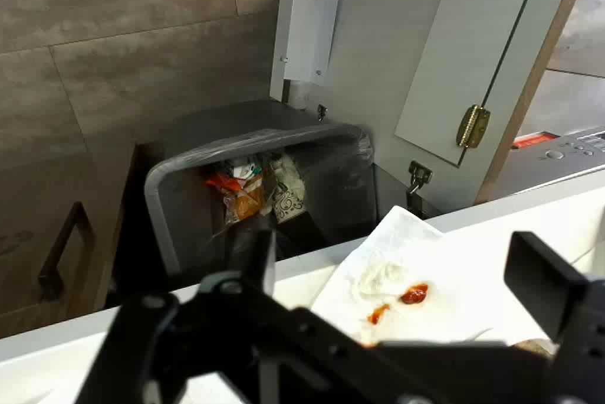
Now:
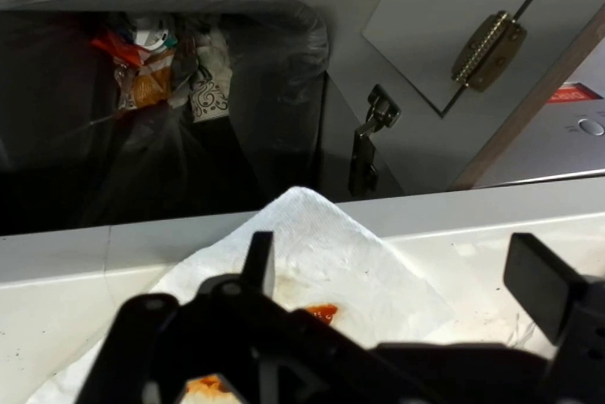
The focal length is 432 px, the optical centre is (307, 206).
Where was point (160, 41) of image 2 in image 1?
[249, 171]
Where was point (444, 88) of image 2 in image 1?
[454, 151]
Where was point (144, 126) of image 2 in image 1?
[244, 233]
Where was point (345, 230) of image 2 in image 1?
[422, 230]
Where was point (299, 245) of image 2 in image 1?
[401, 242]
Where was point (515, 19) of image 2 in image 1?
[482, 107]
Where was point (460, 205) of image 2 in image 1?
[483, 210]
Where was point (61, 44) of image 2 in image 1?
[194, 186]
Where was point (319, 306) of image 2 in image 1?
[417, 285]
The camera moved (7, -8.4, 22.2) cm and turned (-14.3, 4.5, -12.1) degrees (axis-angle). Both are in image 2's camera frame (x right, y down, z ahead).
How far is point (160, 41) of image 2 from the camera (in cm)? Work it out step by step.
Same point in image 1: (249, 171)
Lens distortion: small
Without the rotation = (249, 171) rotated by (14.3, -4.5, 12.1) degrees = (231, 41)
Shift in x = 231 − 160 = 71 px
Pixels from centre = 231 − 307 = -76 px
Depth = (focal length × move right − pixels from centre × move ahead) ÷ shift = (432 × 7 − (-76) × 22.2) ÷ 71 = (3024 − (-1687.2)) ÷ 71 = 4711.2 ÷ 71 = 66.4 cm
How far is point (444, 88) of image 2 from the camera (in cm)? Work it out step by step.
Same point in image 1: (454, 151)
Lens distortion: small
Without the rotation = (454, 151) rotated by (14.3, -4.5, 12.1) degrees = (444, 70)
Shift in y = 70 − 88 = -18 px
Pixels from centre = 70 − 206 = -136 px
Depth = (focal length × move down − pixels from centre × move ahead) ÷ shift = (432 × (-8.4) − (-136) × 22.2) ÷ (-18) = (-3628.8 − (-3019.2)) ÷ (-18) = -609.6 ÷ (-18) = 33.9 cm
